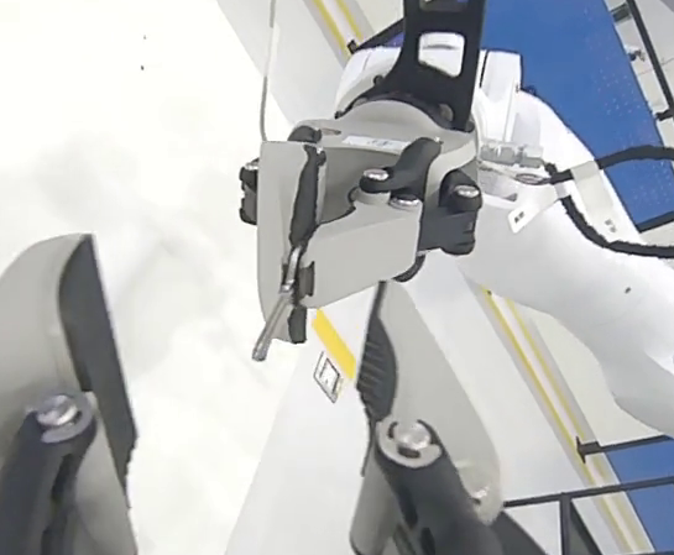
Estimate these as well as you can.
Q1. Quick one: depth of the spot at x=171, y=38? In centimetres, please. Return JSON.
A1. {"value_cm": 47.6}

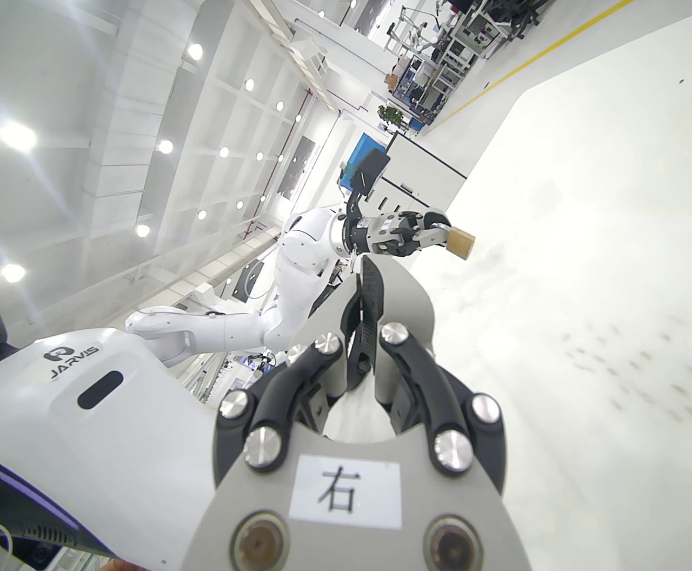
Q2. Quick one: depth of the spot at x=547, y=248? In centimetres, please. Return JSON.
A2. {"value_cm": 30.0}

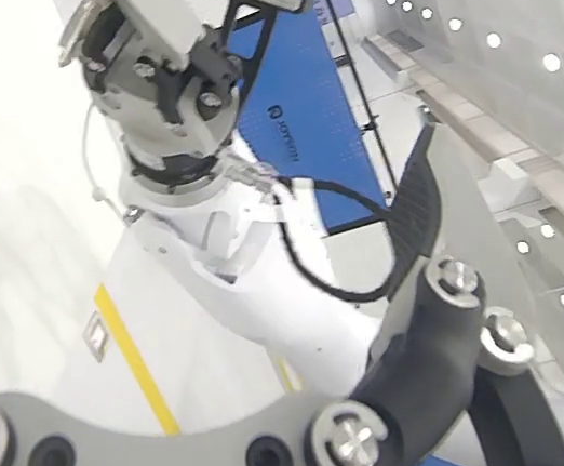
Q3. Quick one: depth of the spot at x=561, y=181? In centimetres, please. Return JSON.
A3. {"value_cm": 836.7}

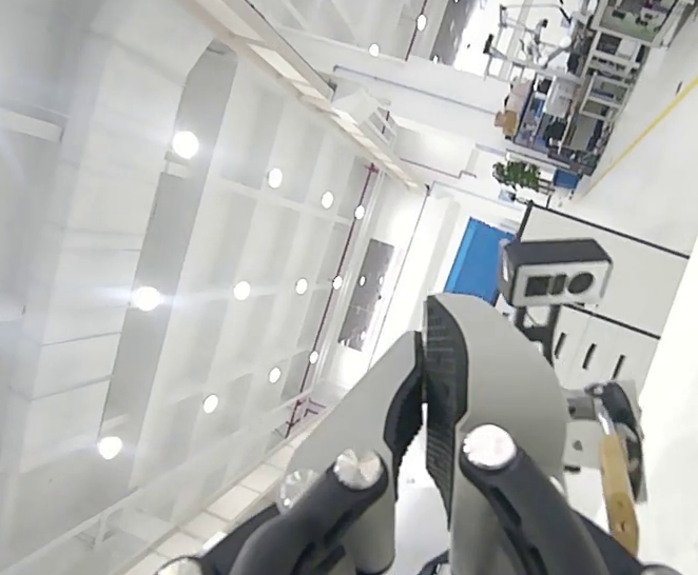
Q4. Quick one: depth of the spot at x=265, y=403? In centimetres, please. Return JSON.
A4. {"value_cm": 646.9}

